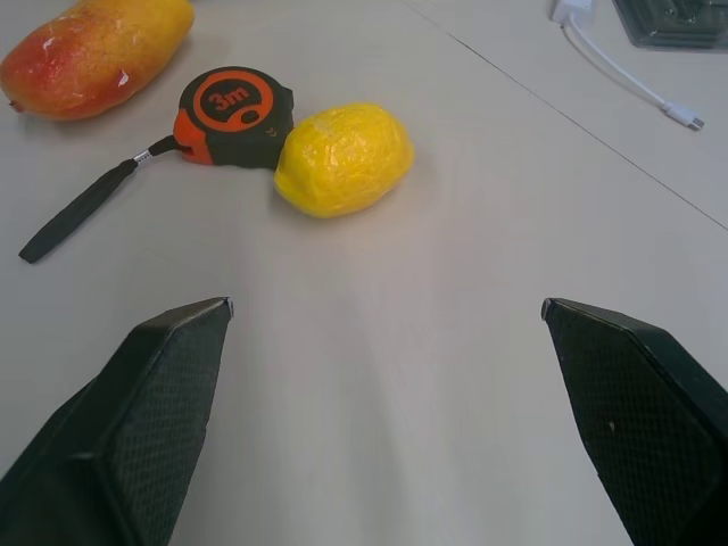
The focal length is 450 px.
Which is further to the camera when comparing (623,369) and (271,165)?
(271,165)

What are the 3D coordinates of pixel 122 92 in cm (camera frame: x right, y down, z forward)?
(-13.4, -10.3, 25.3)

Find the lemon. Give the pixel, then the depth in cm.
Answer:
(342, 158), 21.9 cm

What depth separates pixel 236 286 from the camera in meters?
0.24

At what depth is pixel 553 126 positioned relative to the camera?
31.1cm

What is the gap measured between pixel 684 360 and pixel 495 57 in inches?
13.17

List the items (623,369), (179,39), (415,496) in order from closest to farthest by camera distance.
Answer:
(623,369) < (415,496) < (179,39)

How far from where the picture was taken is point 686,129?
12.54 inches

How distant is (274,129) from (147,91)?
0.371 ft

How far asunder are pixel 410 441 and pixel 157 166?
212 millimetres

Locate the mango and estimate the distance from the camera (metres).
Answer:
(93, 55), 0.243 metres

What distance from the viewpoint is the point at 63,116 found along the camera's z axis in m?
0.24

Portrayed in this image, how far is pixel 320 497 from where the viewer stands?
191mm

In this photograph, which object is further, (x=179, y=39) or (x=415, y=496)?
(x=179, y=39)

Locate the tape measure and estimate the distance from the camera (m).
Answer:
(231, 115), 0.248 m

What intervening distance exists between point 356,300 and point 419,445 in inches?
3.01

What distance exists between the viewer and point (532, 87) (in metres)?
0.33

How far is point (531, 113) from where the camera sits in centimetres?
31.6

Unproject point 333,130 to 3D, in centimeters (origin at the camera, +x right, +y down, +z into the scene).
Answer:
(-1.2, -7.0, 22.2)

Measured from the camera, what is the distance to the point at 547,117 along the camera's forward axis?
12.40 inches
